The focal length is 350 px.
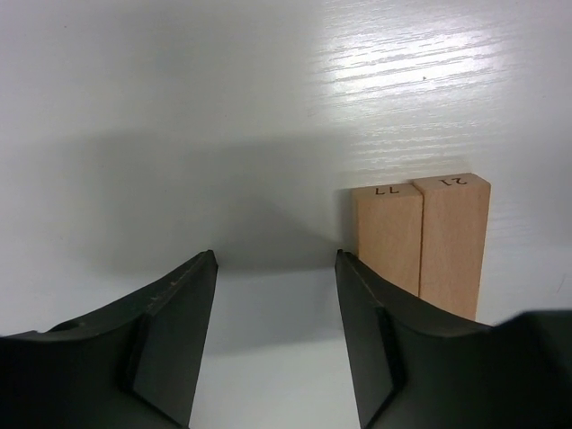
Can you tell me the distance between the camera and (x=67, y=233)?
0.146m

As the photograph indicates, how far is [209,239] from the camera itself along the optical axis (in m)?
0.147

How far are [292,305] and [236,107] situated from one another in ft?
0.290

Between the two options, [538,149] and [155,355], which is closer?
[155,355]

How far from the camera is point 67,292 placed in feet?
0.515

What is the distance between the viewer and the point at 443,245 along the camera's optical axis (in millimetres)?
133

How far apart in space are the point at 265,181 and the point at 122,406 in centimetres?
8.8

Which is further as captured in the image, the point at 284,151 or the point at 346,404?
the point at 346,404

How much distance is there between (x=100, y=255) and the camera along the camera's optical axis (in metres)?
0.150

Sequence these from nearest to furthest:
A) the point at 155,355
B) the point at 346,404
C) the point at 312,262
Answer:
the point at 155,355 < the point at 312,262 < the point at 346,404

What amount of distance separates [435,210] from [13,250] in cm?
17.2

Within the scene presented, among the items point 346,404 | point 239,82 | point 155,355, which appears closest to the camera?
point 155,355

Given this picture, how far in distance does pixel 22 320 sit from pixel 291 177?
5.60 inches

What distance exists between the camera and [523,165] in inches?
5.29

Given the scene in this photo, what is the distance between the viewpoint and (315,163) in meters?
0.134

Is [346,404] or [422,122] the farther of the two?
[346,404]

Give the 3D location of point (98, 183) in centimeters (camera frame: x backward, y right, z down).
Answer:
(-13.7, -7.3, -1.2)

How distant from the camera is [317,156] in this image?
0.133 m

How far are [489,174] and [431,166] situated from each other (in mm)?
24

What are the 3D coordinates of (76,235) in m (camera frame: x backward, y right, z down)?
(-0.146, -0.087, 0.009)

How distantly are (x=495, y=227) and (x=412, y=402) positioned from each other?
107 mm

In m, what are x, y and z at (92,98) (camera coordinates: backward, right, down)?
(-0.125, -0.069, -0.041)

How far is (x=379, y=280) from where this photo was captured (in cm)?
10.6
